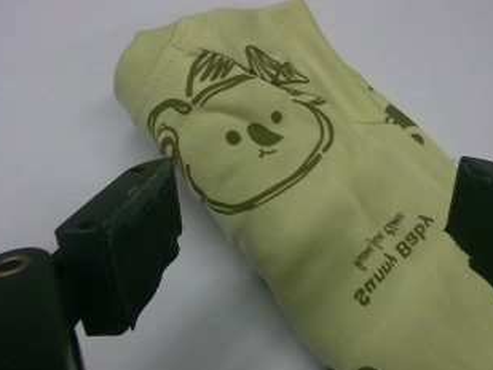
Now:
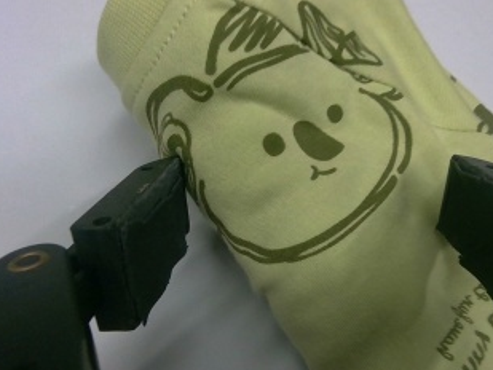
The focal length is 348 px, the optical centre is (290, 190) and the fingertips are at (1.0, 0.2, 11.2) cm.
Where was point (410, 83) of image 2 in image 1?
[334, 93]
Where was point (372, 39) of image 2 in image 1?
[304, 65]
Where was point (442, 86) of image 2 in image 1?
[359, 94]
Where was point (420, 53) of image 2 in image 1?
[341, 72]
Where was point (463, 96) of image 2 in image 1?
[375, 100]
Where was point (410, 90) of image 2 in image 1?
[334, 97]
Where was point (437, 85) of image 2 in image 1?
[355, 93]
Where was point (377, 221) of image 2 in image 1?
[308, 182]
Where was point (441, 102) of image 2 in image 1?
[357, 105]
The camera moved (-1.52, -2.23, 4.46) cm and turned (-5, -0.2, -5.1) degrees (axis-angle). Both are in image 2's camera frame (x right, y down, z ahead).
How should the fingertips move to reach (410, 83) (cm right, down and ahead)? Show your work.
Same point in image 1: (334, 93)
Lens distortion: small
Without the rotation = (334, 93) rotated by (5, 0.2, 5.1) degrees = (347, 64)
Parallax in x = 347 - 410 = -63 px
Pixels from centre = 347 - 290 = 57 px
Depth = (focal length * move right - pixels from centre * move ahead) / parallax = (348 * (-1.52) - 57 * 4.46) / (-63) = (-528.96 - 254.22) / (-63) = -783.18 / (-63) = 12.4 cm
Right of the camera = (x - centre x) * depth / focal length = (410 - 290) * 12.4 / 348 = 4.3 cm
Down from the camera = (y - centre y) * depth / focal length = (83 - 190) * 12.4 / 348 = -3.8 cm
From the fingertips = (right, down, depth) - fingertips = (4.3, -3.8, 12.4) - (1.0, 0.2, 11.2) = (3.3, -4.0, 1.2) cm
Between the fingers? no
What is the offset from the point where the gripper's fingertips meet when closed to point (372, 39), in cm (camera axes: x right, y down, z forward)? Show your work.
Same point in image 1: (304, 65)
Lens distortion: small
Without the rotation = (304, 65) rotated by (5, 0.2, 5.1) degrees = (319, 31)
Parallax in x = 319 - 372 = -53 px
Pixels from centre = 319 - 290 = 29 px
Depth = (focal length * move right - pixels from centre * move ahead) / parallax = (348 * (-1.52) - 29 * 4.46) / (-53) = (-528.96 - 129.34) / (-53) = -658.3 / (-53) = 12.4 cm
Right of the camera = (x - centre x) * depth / focal length = (372 - 290) * 12.4 / 348 = 2.9 cm
Down from the camera = (y - centre y) * depth / focal length = (39 - 190) * 12.4 / 348 = -5.4 cm
From the fingertips = (right, down, depth) - fingertips = (2.9, -5.4, 12.4) - (1.0, 0.2, 11.2) = (1.9, -5.6, 1.2) cm
Between the fingers? no
